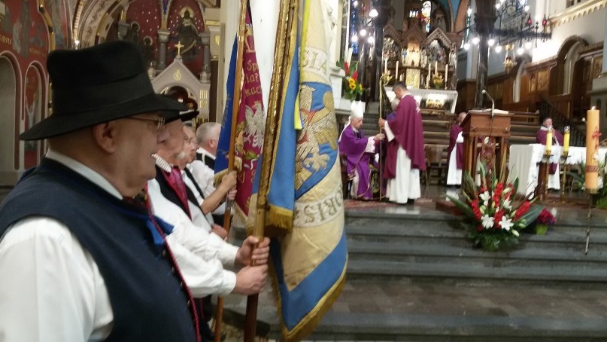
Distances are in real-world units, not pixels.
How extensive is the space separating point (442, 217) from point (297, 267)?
12.7 feet

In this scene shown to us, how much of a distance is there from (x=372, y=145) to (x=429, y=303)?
341 centimetres

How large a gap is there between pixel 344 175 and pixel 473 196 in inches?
98.6

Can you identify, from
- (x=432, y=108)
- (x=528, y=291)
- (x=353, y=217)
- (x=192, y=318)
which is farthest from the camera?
(x=432, y=108)

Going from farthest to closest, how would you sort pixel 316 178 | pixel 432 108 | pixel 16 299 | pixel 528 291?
pixel 432 108 > pixel 528 291 > pixel 316 178 > pixel 16 299

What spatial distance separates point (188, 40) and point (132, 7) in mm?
2227

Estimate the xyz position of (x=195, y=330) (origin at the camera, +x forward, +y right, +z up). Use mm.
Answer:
(1499, -334, -494)

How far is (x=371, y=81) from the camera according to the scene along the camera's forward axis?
17949 mm

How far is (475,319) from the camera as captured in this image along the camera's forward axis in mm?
3815

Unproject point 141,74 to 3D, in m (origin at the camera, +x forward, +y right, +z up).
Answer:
(1.20, -0.40, 0.24)

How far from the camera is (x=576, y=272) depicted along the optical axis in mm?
4994

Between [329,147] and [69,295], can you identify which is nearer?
[69,295]

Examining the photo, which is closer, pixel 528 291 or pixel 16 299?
pixel 16 299

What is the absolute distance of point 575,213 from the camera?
6684mm

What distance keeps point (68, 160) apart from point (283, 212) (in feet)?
3.50

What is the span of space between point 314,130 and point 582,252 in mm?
4485

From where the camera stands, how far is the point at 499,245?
5.13 metres

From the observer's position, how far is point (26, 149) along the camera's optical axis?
1138 cm

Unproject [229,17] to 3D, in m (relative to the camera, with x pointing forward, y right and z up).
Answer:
(5.94, -0.91, 1.89)

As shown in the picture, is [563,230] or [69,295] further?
[563,230]

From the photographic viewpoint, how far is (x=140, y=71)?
1191 millimetres

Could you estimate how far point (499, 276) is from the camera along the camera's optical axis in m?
4.88

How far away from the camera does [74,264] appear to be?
967 millimetres
